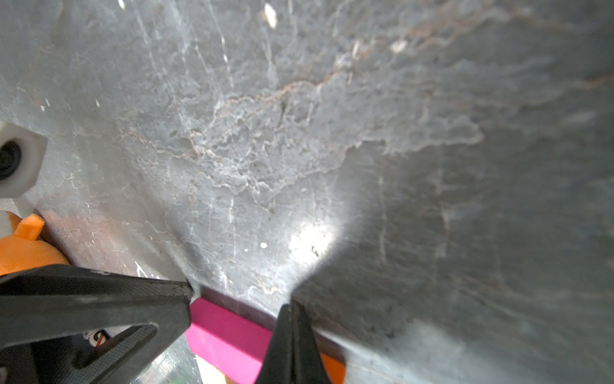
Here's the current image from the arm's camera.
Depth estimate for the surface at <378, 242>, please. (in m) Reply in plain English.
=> Looking through the camera, the surface at <378, 242> is about 0.067 metres away.
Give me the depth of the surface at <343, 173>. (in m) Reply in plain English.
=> The z-distance from the camera to the surface at <343, 173> is 0.065 metres.
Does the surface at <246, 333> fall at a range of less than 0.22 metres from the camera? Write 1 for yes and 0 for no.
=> 1
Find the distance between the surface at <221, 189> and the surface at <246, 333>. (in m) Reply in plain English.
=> The direct distance between the surface at <221, 189> and the surface at <246, 333> works out to 0.070 metres.
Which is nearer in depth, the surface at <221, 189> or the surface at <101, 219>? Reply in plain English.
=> Of the surface at <221, 189> and the surface at <101, 219>, nearest the camera position is the surface at <221, 189>.
